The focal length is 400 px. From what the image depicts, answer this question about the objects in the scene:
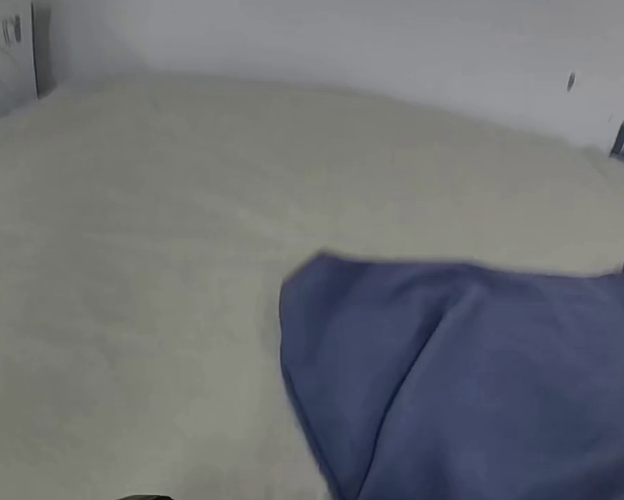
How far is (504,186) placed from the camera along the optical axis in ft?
1.863

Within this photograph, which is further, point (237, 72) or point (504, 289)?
point (237, 72)

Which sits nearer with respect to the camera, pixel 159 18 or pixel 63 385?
pixel 63 385

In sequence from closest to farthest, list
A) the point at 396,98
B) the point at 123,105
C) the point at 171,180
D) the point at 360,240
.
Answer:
the point at 360,240, the point at 171,180, the point at 123,105, the point at 396,98

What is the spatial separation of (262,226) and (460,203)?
262 mm

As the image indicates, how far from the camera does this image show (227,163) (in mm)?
518

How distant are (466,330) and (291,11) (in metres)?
0.993

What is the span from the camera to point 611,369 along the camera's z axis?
0.873 feet

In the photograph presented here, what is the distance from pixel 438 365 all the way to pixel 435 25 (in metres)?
0.977

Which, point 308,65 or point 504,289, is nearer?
point 504,289

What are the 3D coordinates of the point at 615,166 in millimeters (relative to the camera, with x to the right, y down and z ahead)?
(805, -261, 858)

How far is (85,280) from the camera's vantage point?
32.5 cm

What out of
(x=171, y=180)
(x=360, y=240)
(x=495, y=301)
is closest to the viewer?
(x=495, y=301)

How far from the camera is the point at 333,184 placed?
1.614ft

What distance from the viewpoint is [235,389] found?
25.3 centimetres

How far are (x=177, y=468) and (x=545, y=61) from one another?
1.205 metres

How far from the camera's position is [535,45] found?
897mm

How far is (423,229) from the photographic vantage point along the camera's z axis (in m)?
0.430

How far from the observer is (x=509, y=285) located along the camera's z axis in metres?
0.345

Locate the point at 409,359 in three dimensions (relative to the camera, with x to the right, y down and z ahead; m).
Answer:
(0.071, 0.080, 0.276)

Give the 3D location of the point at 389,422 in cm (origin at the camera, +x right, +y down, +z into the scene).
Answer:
(4.7, 11.0, 23.5)

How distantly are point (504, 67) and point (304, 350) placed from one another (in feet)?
3.384

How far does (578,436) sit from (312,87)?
3.118 feet
